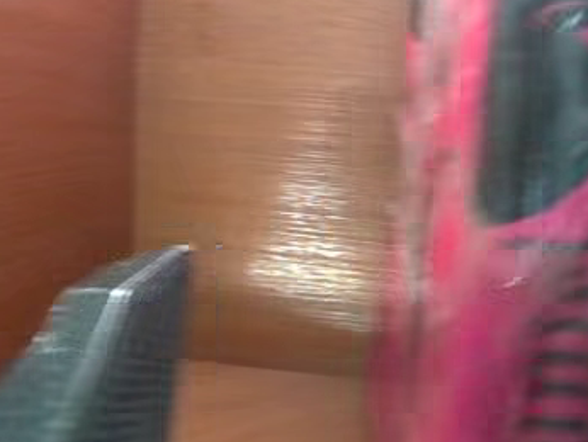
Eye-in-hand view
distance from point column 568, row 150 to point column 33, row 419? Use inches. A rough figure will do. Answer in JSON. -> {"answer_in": 2}
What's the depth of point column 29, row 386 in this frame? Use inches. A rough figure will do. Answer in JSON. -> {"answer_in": 3}
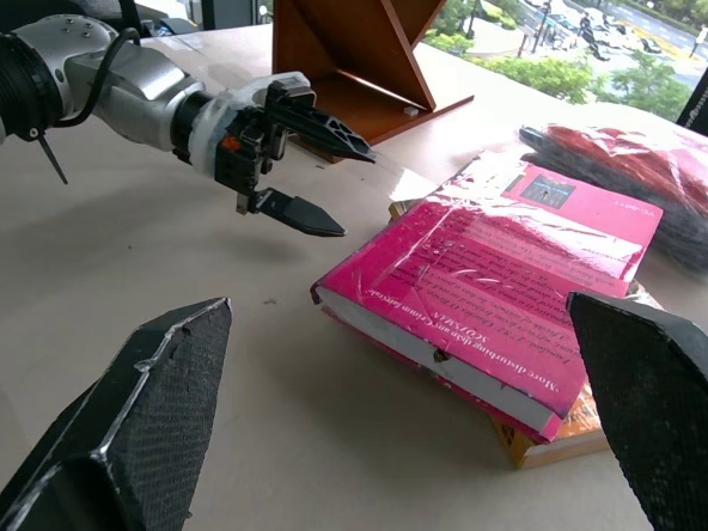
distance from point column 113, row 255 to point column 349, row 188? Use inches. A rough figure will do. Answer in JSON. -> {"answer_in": 9}
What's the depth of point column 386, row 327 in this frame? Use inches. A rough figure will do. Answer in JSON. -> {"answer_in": 10}
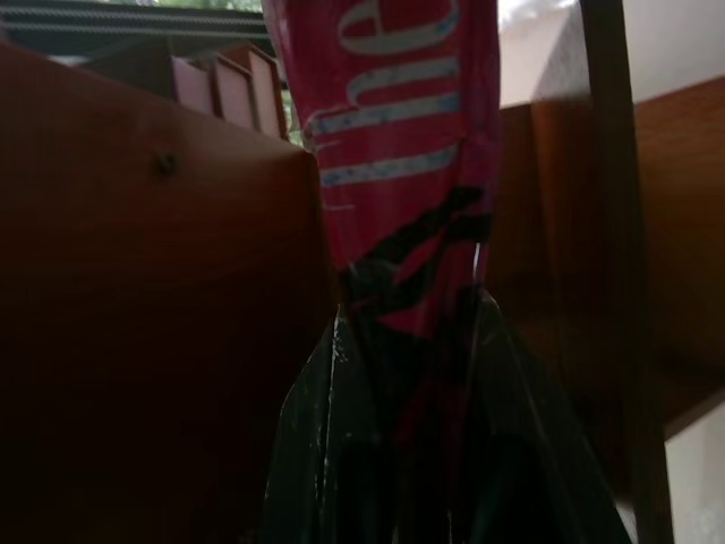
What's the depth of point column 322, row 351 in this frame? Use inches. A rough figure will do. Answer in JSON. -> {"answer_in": 3}
